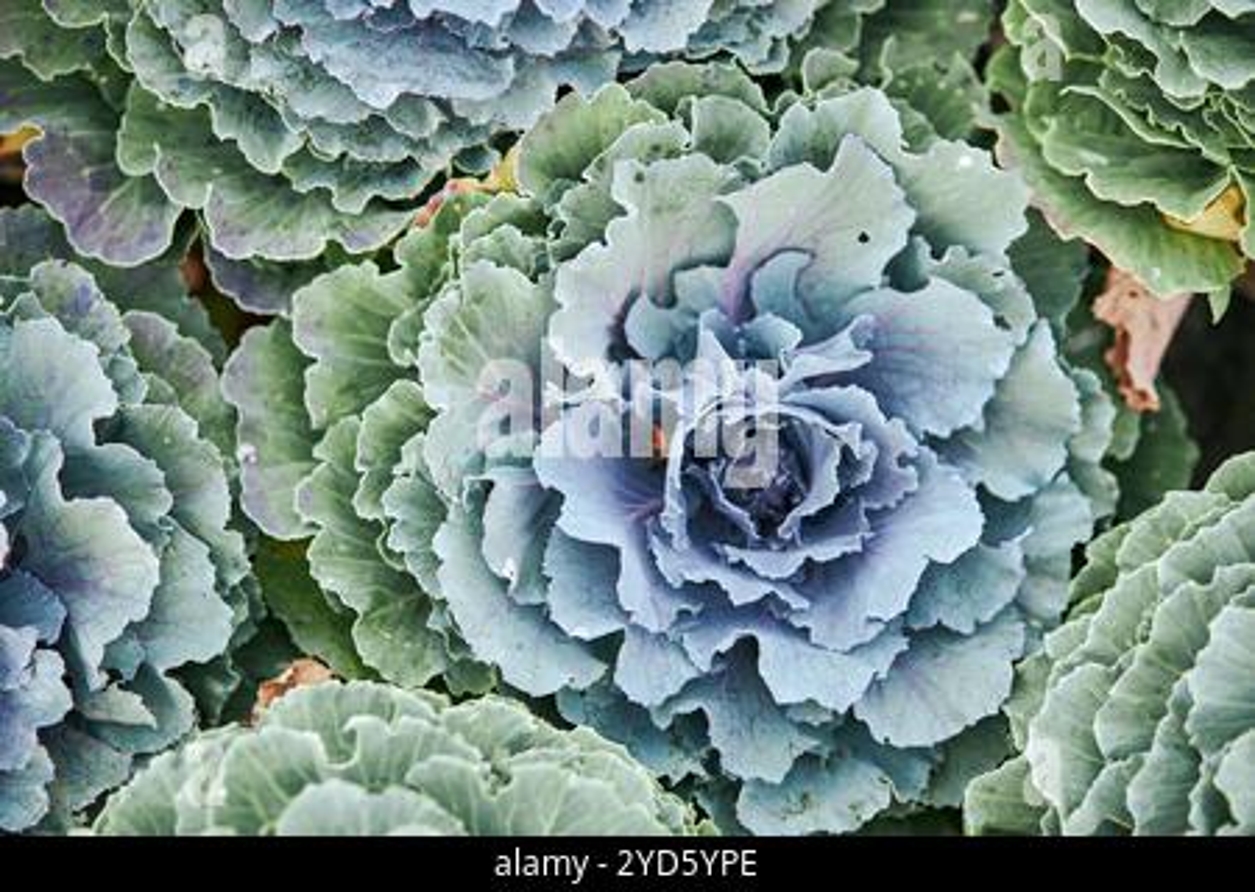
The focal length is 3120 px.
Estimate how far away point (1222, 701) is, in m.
1.02
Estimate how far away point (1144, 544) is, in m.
1.11
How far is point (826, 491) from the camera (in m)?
1.10
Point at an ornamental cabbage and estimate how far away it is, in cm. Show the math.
Pixel: (670, 542)
Endpoints: (235, 366), (1105, 508)
Size in the image = √((1105 − 235)² + (508 − 366)²) = 882 px
True size ≈ 31.5 cm
Depth = focal length × true size ÷ size in the image = 3120 × 31.5 ÷ 882 = 111.4 cm
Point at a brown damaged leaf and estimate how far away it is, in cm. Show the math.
Pixel: (1139, 335)
Endpoints: (1128, 274), (1144, 411)
Size in the image = √((1144 − 1128)² + (411 − 274)²) = 138 px
True size ≈ 5.5 cm
Depth = focal length × true size ÷ size in the image = 3120 × 5.5 ÷ 138 = 124.3 cm
